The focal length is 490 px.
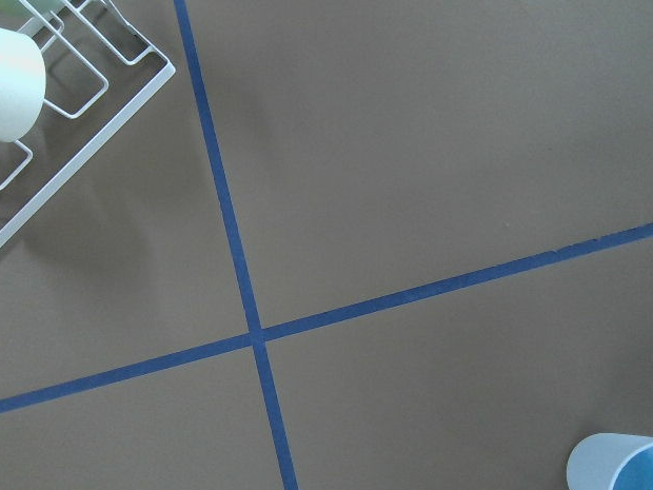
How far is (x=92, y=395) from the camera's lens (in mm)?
375

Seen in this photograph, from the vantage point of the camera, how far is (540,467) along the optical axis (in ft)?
1.121

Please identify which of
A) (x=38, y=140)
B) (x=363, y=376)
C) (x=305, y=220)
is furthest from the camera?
(x=38, y=140)

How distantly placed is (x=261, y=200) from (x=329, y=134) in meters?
0.077

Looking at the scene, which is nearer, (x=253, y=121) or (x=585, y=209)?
(x=585, y=209)

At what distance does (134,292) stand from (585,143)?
373 millimetres

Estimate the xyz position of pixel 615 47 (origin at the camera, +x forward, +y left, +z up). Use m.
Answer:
(0.395, -0.234, 0.159)

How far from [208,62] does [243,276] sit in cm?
18.8

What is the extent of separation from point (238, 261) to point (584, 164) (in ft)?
0.915

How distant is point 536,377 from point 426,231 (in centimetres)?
13.3

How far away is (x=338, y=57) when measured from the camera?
0.412 meters

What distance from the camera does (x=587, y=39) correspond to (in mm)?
398

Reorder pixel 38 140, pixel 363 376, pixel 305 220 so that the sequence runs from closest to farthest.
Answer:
1. pixel 363 376
2. pixel 305 220
3. pixel 38 140

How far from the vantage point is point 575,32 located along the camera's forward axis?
0.400 meters

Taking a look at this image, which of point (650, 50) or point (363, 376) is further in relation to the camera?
point (650, 50)

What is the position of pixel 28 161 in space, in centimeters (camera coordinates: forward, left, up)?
(41.1, 25.0, 7.0)

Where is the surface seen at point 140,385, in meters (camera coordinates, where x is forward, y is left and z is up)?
(0.374, 0.142, -0.107)

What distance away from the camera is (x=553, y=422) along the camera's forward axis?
0.346 metres

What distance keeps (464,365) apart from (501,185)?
0.460 feet

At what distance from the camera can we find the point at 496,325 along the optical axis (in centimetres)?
36.2

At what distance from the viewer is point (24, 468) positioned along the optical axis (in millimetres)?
369

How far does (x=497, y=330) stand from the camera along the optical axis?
36.1cm
